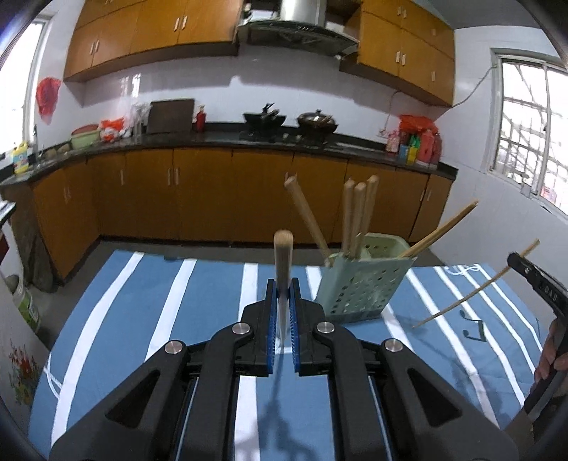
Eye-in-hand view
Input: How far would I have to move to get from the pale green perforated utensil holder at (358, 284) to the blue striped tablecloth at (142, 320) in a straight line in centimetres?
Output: 34
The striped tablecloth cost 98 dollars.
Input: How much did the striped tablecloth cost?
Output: 98 dollars
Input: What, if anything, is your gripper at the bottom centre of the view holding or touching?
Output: It is holding a thin wooden stick upright between its black jaws.
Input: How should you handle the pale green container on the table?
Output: Keep it upright and move it gently so that the wooden sticks in it don't fall out.
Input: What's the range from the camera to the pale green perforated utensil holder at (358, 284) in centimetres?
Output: 30
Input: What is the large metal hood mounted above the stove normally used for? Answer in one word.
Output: Ventilation
